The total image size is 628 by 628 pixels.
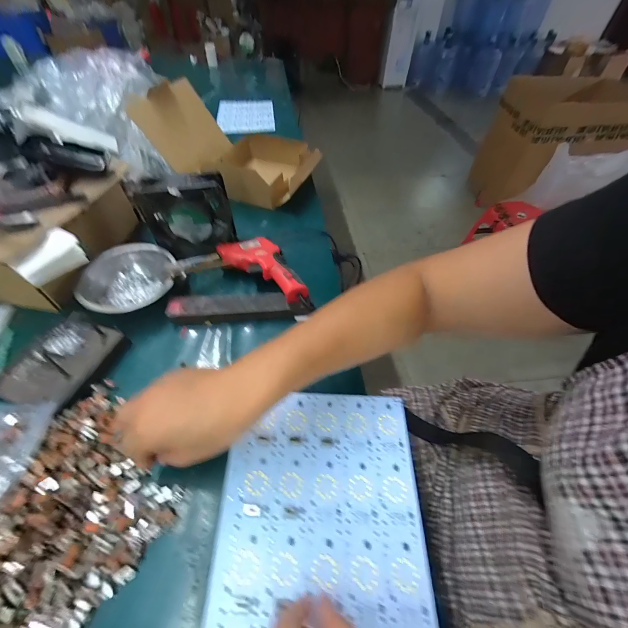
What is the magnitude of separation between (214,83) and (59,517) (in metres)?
1.477

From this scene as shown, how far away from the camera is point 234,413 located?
0.788 feet

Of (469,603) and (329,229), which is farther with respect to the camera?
(329,229)

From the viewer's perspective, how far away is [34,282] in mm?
357

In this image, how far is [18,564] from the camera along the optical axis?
23.1 centimetres

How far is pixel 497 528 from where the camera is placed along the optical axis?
0.959 feet

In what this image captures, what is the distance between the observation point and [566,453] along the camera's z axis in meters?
0.212

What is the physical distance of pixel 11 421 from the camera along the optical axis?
0.285 meters

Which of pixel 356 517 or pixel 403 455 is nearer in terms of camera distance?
pixel 356 517

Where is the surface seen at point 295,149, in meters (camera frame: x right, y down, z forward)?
(-0.041, -0.367, 0.671)

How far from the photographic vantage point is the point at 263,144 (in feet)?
2.226

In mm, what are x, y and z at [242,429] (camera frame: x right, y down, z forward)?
(-57, 93, 241)

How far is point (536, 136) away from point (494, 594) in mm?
1947

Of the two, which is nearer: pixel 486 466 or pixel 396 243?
pixel 486 466

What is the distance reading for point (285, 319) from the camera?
418mm

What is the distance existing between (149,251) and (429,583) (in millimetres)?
513

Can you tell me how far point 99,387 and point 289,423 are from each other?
227 mm

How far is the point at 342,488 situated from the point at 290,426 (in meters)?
0.076

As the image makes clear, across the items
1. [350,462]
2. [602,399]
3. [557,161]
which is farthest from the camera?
[557,161]

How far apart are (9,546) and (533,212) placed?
1.828m

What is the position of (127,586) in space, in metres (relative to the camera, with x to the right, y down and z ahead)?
(-0.151, 0.221, 0.244)

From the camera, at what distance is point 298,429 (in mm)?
312

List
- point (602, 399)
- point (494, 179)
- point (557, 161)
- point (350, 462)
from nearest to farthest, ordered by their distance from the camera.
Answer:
point (602, 399)
point (350, 462)
point (557, 161)
point (494, 179)
